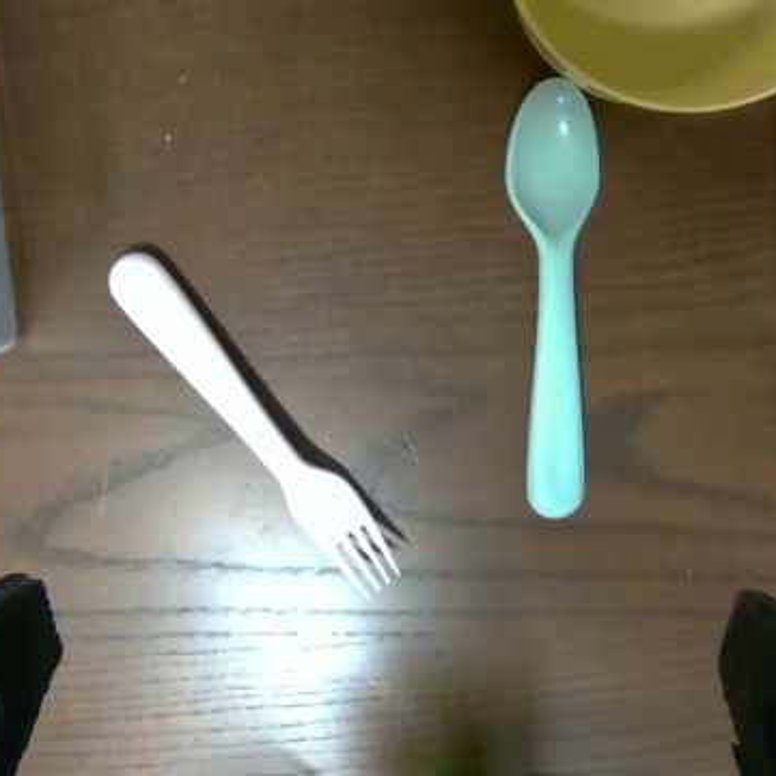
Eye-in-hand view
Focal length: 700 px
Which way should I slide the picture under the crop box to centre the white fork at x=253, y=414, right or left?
right
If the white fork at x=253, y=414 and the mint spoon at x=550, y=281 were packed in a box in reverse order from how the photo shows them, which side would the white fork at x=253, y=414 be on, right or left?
right
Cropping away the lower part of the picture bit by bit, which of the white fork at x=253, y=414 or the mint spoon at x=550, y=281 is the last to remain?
the mint spoon
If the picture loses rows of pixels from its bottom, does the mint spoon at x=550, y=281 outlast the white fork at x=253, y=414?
yes
